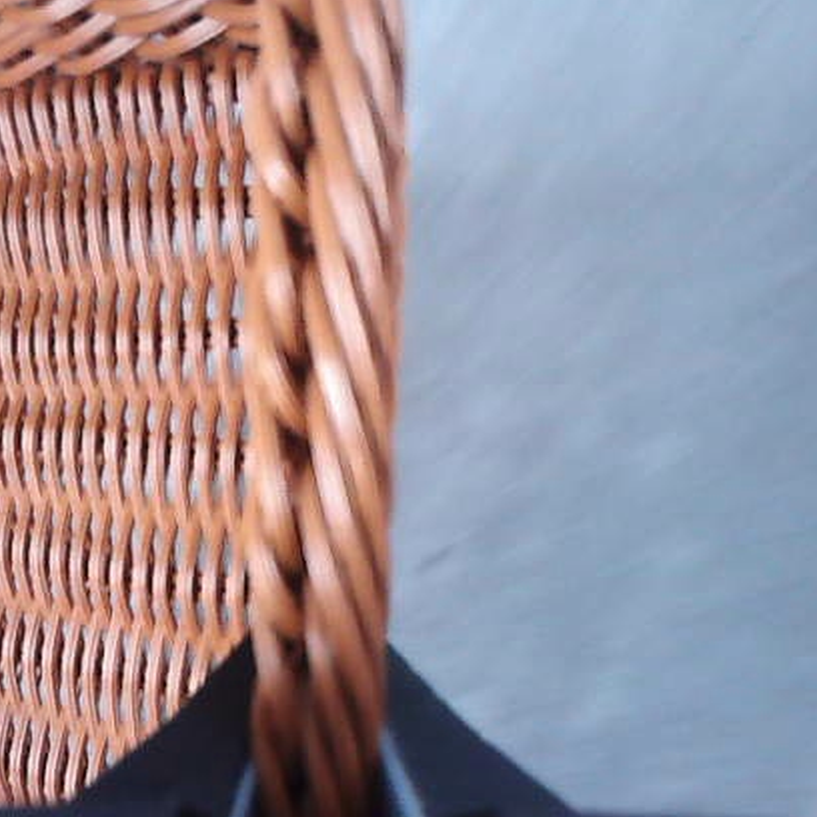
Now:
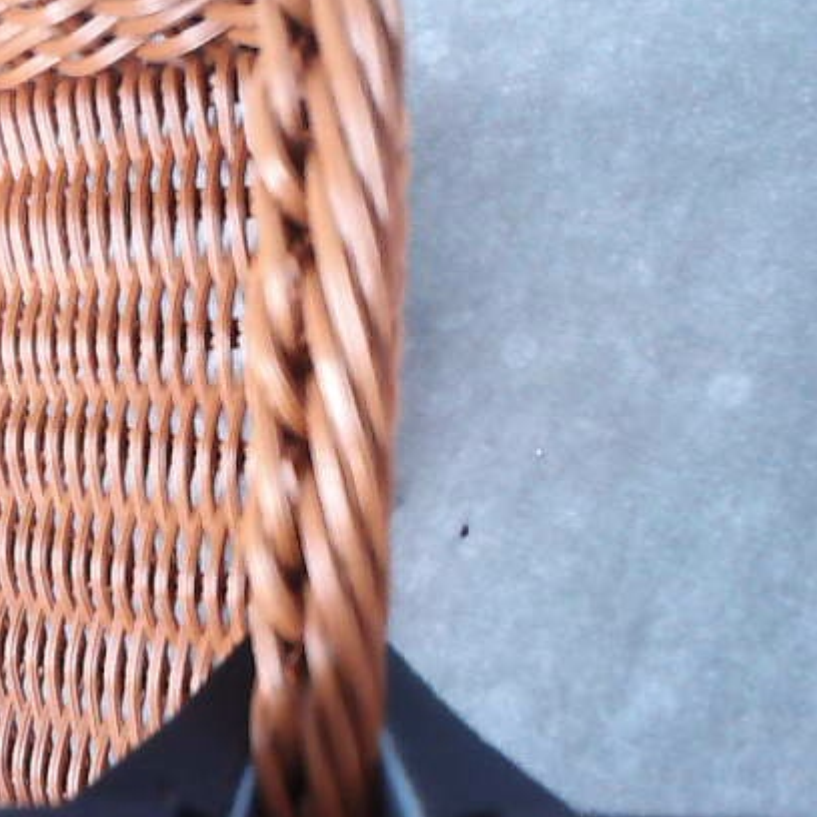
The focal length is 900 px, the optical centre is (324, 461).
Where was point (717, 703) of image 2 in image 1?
[666, 704]
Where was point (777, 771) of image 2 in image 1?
[716, 762]
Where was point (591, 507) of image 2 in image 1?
[561, 531]
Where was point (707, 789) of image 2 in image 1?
[657, 778]
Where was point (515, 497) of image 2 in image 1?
[493, 519]
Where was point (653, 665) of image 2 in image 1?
[613, 670]
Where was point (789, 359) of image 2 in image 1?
[732, 413]
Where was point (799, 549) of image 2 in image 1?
[737, 574]
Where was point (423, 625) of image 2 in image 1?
[406, 631]
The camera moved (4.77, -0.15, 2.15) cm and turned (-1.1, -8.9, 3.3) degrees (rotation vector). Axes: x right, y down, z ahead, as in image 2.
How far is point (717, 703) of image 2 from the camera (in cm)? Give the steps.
In image 1: (666, 704)
Lens distortion: small
Corrected for the turn = (666, 704) rotated by (1.1, 8.9, -3.3) degrees = (850, 678)
Shift in x = 850 - 717 = 133 px
Pixels from centre = 850 - 324 = 526 px
Depth = (focal length · move right - pixels from centre · move ahead) / shift = (900 · 4.77 - 526 · 2.15) / 133 = (4293 - 1130.9) / 133 = 3162.1 / 133 = 23.8 cm
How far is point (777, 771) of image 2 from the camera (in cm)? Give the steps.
In image 1: (716, 762)
Lens distortion: small
Corrected for the turn = (716, 762) rotated by (1.1, 8.9, -3.3) degrees = (911, 739)
Shift in x = 911 - 777 = 134 px
Pixels from centre = 911 - 324 = 587 px
Depth = (focal length · move right - pixels from centre · move ahead) / shift = (900 · 4.77 - 587 · 2.15) / 134 = (4293 - 1262.05) / 134 = 3030.95 / 134 = 22.6 cm
